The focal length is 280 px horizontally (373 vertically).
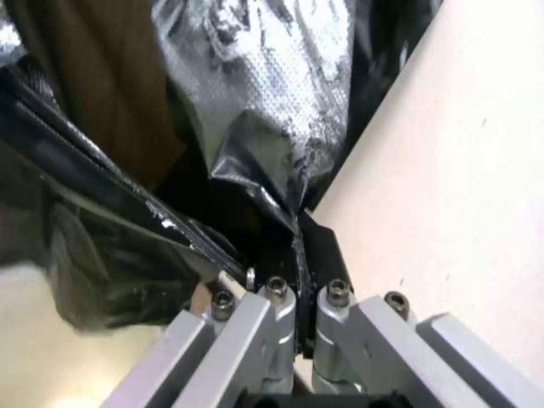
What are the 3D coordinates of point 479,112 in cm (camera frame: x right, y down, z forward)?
(25.0, -8.5, 33.1)

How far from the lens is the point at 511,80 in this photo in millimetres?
306

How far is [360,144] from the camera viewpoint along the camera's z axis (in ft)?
1.401

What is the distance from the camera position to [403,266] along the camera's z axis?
457mm

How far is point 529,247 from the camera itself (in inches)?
13.85

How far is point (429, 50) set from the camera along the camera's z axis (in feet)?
1.105

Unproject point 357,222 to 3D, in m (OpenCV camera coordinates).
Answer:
(0.145, 0.023, 0.477)

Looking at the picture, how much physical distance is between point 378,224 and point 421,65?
19.2cm

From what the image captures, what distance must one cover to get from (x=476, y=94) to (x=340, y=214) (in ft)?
0.763

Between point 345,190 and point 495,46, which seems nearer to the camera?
point 495,46

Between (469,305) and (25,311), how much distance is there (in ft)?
2.050

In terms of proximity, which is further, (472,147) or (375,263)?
(375,263)

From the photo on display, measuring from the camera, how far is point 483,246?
1.250 feet

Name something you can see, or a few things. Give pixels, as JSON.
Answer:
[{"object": "trash bag", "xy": [249, 113]}]

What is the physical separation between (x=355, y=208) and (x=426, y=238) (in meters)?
0.114

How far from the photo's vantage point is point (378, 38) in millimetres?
317

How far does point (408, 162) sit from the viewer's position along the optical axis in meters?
0.396
